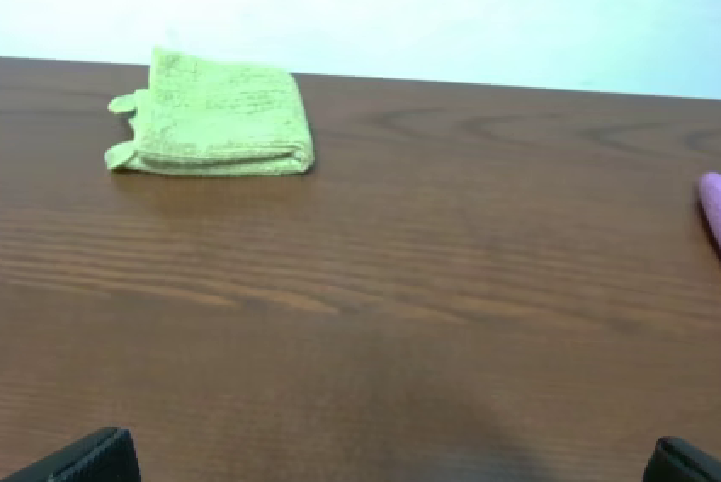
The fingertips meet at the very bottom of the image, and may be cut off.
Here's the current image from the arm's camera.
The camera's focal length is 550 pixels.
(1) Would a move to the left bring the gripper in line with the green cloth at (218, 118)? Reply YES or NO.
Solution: YES
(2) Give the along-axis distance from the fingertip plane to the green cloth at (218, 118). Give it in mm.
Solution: Close to 370 millimetres.
